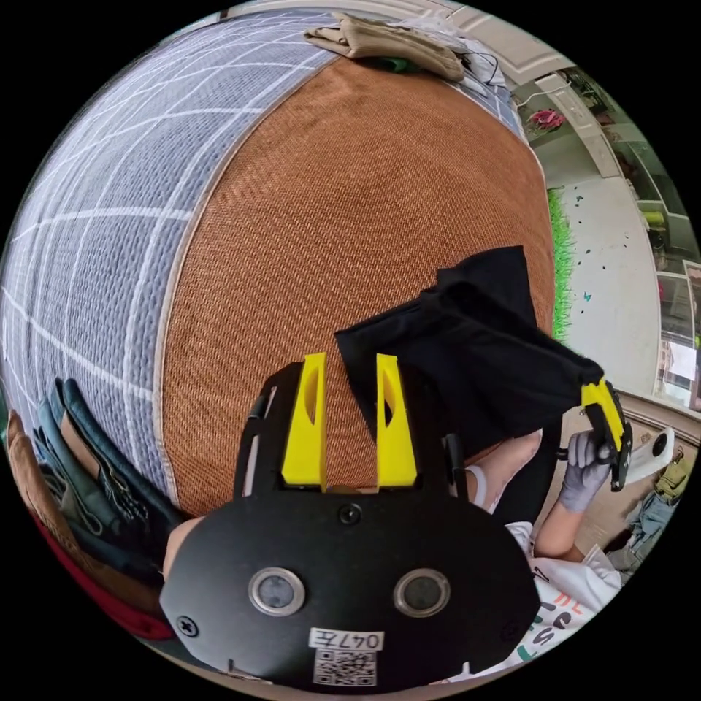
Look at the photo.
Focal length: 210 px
checking depth order, the point at [378, 223] or the point at [496, 240] nearer the camera? Answer: The point at [378, 223].
Say how far the point at [188, 382] is from the point at [491, 201]. Give it in cm. Answer: The distance is about 99.9 cm.
Please tell me the depth of the point at [188, 382] as seen from the camera. Give it in cm. Answer: 32.9 cm or so.
How far off is the point at [288, 280] from whoever took this picture, in cm? Answer: 36.2 cm from the camera.
Relative to the camera, is the point at [209, 493] farther off than the point at [491, 201]? True or false? Answer: false
